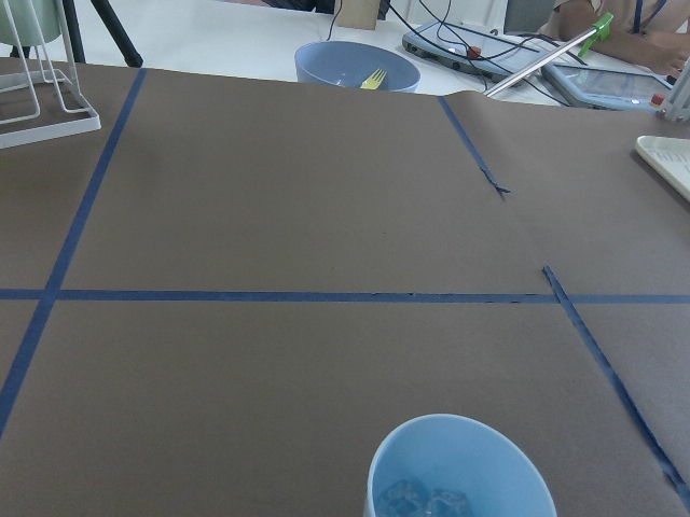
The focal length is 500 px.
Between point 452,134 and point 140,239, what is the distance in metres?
0.402

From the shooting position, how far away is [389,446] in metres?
0.216

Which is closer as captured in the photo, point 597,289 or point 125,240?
point 125,240

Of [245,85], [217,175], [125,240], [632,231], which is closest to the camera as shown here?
[125,240]

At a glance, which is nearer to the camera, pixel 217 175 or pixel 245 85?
pixel 217 175

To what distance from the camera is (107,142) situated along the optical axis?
503mm

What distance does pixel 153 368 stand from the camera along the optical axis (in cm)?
31.9

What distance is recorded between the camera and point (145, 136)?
0.522 m

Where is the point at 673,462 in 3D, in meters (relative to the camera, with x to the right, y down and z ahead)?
(0.212, 0.131, 0.323)

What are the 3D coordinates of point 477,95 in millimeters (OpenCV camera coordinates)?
(192, -243, 733)

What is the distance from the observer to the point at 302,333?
0.358m

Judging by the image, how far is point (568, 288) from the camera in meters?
0.440

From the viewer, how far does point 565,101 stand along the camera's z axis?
1027mm

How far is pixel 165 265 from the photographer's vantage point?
1.274ft

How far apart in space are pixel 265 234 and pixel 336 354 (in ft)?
0.451

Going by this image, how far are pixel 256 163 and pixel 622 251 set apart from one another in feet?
1.238

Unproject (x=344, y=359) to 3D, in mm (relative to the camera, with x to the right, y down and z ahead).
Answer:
(-1, 68, 347)

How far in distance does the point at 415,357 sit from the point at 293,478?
0.402 ft

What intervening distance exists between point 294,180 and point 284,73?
20.69 inches

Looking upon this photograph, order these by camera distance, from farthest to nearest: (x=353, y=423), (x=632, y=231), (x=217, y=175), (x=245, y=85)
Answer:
(x=245, y=85) > (x=632, y=231) > (x=217, y=175) > (x=353, y=423)

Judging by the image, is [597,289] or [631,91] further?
[631,91]

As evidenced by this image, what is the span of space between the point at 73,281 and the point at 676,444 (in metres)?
0.433

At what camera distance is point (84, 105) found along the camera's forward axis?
1.736ft
